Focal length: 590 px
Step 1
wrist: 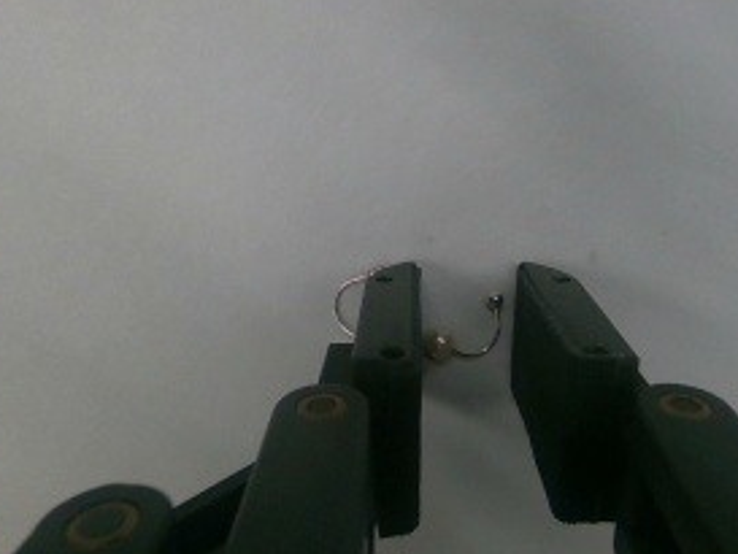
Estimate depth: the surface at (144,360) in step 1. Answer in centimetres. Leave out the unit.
11.0
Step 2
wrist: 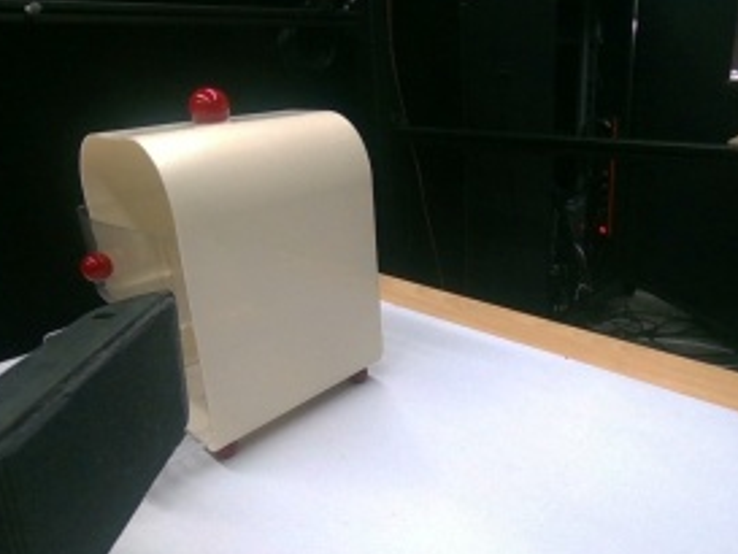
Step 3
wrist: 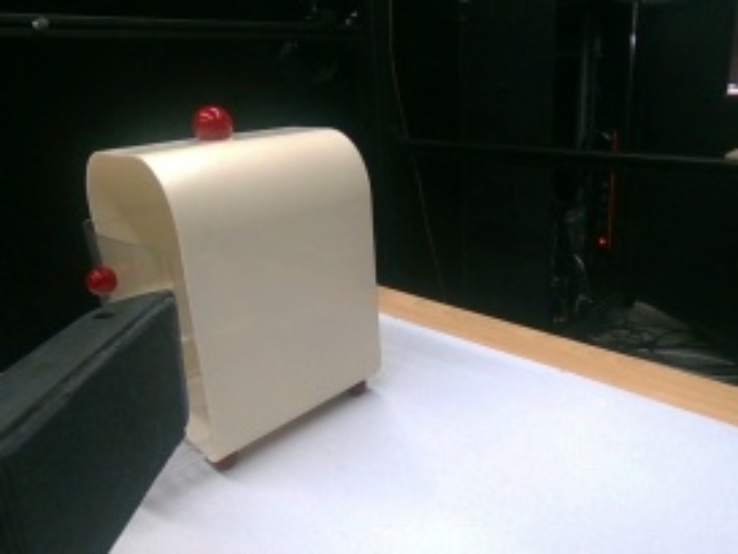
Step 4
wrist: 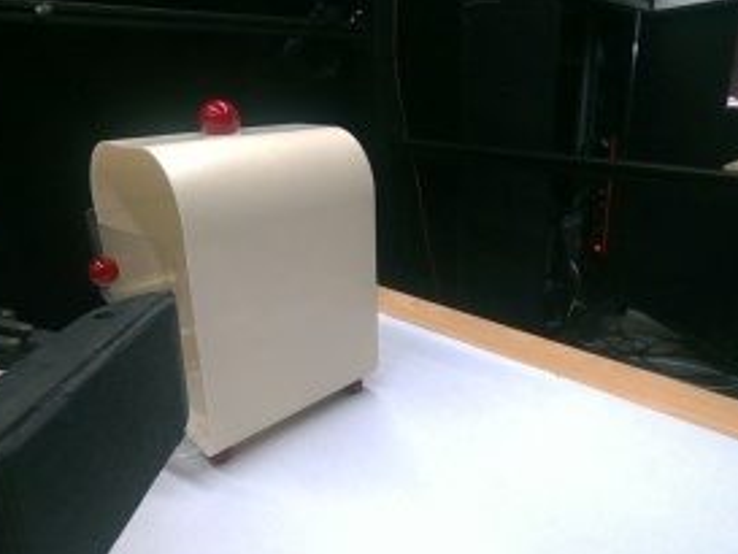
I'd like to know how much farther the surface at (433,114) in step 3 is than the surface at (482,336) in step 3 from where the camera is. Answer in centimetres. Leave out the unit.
97.3
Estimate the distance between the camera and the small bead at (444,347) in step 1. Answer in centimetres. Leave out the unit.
10.7
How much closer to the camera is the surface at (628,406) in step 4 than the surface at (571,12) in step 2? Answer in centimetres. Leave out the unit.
153.9
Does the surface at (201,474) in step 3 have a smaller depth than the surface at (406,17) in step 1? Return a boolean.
false
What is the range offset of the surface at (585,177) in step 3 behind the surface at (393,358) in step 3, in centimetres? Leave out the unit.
162.4
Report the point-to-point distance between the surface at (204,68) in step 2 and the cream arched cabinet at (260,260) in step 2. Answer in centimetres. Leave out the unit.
111.5
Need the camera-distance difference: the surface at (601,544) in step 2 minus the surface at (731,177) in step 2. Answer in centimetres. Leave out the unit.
-139.9
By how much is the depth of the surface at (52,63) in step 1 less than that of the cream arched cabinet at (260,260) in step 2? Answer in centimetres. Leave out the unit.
27.5
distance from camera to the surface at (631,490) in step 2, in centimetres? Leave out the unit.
33.8
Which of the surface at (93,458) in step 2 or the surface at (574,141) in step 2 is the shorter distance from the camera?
surface at (93,458) in step 2
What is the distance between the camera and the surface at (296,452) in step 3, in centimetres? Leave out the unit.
42.2
